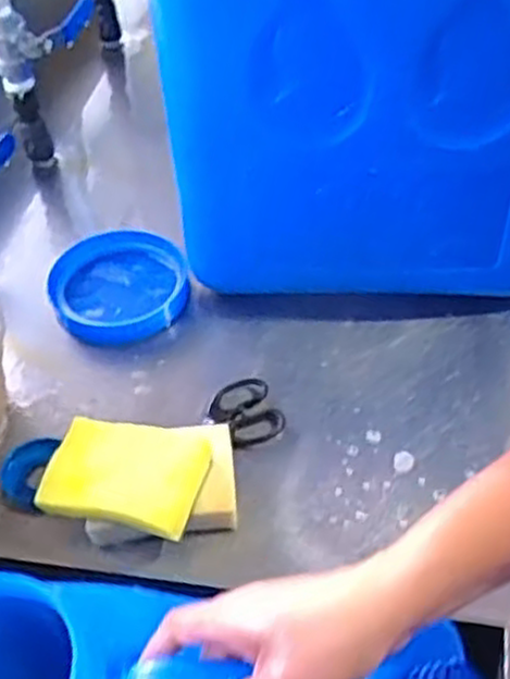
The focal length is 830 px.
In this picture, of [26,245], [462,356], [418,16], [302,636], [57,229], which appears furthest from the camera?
[57,229]

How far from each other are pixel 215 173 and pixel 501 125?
20.9 cm

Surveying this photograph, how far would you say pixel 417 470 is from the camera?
612 millimetres

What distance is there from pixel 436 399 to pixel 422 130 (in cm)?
20.9

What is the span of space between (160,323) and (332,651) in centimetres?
40.8

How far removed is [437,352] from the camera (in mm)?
696

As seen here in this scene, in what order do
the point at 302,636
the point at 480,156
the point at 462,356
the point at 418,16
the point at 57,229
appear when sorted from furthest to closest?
1. the point at 57,229
2. the point at 462,356
3. the point at 480,156
4. the point at 418,16
5. the point at 302,636

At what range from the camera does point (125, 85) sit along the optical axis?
1069mm

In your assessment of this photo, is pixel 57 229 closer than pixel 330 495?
No

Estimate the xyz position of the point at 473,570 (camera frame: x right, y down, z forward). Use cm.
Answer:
(10.1, 10.6, 37.3)

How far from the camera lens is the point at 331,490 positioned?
0.606 meters

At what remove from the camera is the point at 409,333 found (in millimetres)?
707

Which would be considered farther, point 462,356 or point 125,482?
point 462,356

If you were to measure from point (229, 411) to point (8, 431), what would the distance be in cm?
17.5

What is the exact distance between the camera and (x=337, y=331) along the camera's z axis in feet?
2.352

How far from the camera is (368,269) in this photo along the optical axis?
68.6 cm

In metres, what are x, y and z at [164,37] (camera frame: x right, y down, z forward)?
(-0.059, -0.199, 0.573)

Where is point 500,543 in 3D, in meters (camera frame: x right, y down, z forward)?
(0.113, 0.094, 0.373)

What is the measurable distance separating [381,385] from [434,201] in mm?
151

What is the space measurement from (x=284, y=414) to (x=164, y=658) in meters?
0.271

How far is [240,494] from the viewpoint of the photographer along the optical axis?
0.600 meters

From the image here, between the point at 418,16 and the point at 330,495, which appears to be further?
the point at 330,495

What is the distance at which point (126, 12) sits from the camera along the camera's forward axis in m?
1.115
